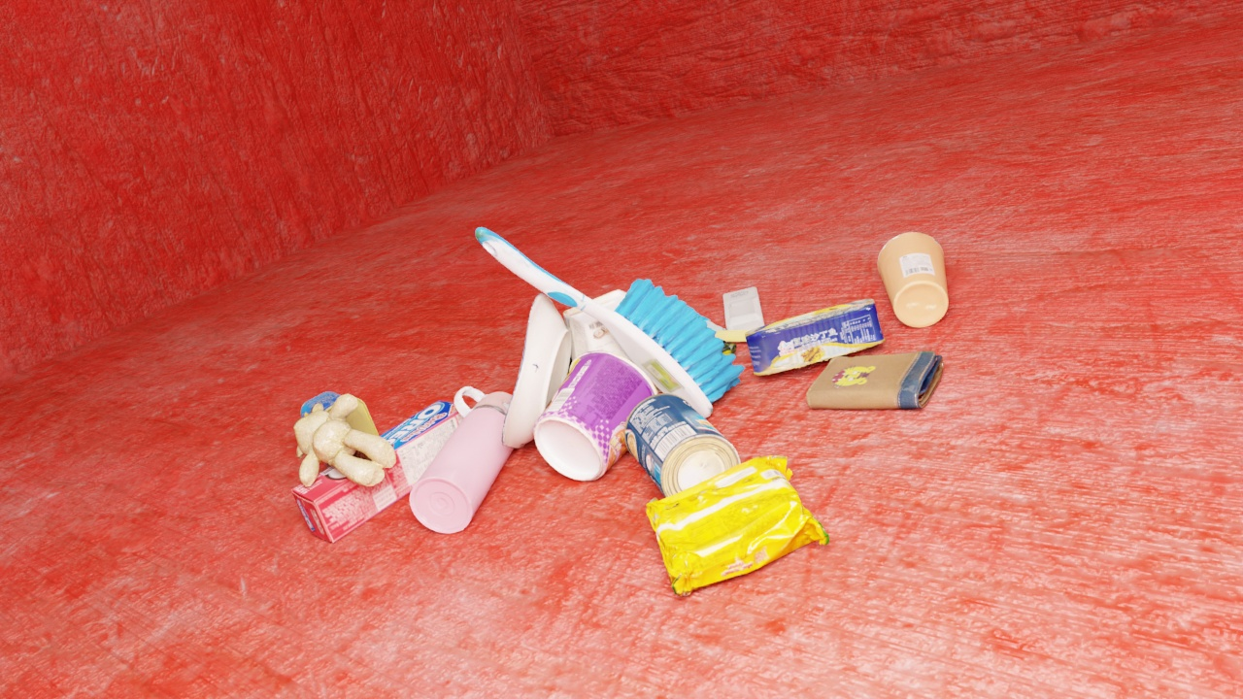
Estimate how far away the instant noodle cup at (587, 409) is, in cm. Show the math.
Edges: (630, 361), (558, 472)
True span ≈ 13.4 cm
Span in the image = √((630 − 558)² + (472 − 361)²) = 132 px
Focal length ≈ 890 px
Depth = focal length × true span / span in the image = 890 × 13.4 / 132 = 90.3 cm
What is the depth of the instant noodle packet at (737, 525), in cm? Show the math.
Edges: (660, 551), (800, 497)
True span ≈ 12.0 cm
Span in the image = √((800 − 660)² + (551 − 497)²) = 150 px
Depth = focal length × true span / span in the image = 890 × 12.0 / 150 = 71.2 cm
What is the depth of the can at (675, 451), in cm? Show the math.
Edges: (643, 400), (707, 479)
True span ≈ 9.3 cm
Span in the image = √((707 − 643)² + (479 − 400)²) = 102 px
Depth = focal length × true span / span in the image = 890 × 9.3 / 102 = 81.1 cm
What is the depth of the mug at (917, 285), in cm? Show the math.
Edges: (912, 231), (913, 327)
True span ≈ 11.2 cm
Span in the image = √((913 − 912)² + (327 − 231)²) = 96 px
Depth = focal length × true span / span in the image = 890 × 11.2 / 96 = 103.8 cm
